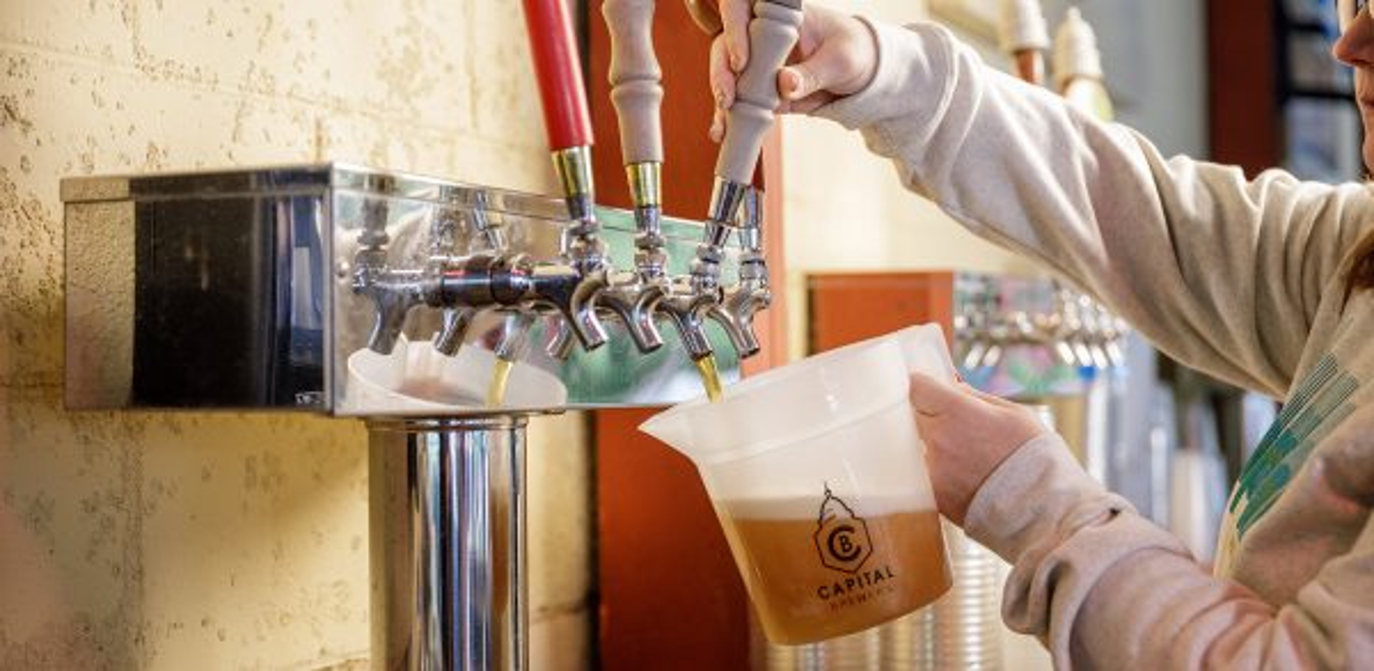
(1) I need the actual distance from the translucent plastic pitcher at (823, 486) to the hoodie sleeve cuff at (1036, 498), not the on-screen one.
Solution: 0.16 metres
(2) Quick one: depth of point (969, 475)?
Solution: 1.53 metres
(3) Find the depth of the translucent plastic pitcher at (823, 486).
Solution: 1.42 metres
